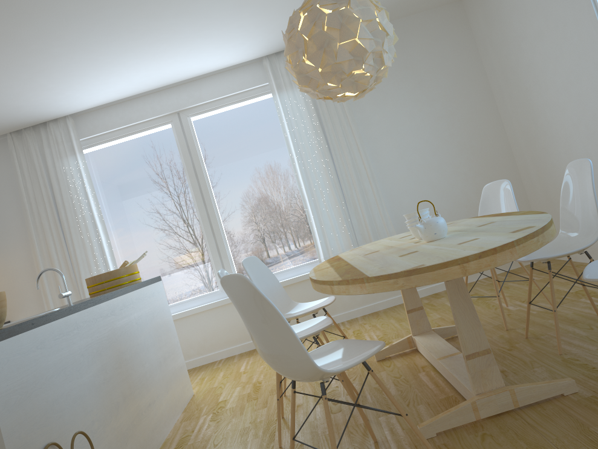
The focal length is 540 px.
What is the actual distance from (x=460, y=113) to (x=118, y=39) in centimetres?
326

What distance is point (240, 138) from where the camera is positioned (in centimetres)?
536

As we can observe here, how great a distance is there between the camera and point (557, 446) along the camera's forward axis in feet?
6.27

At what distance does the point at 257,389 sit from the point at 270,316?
6.90 feet

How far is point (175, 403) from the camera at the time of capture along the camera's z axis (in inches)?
146

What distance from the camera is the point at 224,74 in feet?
17.3

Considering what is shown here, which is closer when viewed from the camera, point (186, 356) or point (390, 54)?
point (390, 54)

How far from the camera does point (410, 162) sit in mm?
5266

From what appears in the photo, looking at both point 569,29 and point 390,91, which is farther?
point 390,91

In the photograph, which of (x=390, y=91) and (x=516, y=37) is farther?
(x=390, y=91)

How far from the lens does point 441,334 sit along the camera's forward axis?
3.59 m

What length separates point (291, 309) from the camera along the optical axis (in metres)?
3.72

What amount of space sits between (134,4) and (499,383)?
307 centimetres

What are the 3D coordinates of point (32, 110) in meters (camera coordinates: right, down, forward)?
(-2.40, -1.03, 4.77)

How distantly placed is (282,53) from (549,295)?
3.23m

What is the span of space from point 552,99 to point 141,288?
3465 mm

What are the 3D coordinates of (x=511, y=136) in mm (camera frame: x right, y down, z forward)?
(2068, -855, 5169)

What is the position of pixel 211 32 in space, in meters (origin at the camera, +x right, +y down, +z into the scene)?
(-0.71, -1.55, 4.25)

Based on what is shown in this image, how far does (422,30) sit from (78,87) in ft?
10.9

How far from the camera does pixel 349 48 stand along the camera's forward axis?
8.88ft

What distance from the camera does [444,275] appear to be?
74.4 inches

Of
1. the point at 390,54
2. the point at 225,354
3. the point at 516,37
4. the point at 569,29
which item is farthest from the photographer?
the point at 225,354

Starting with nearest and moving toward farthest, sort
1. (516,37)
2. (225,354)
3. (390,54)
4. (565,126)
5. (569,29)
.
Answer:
1. (390,54)
2. (569,29)
3. (565,126)
4. (516,37)
5. (225,354)
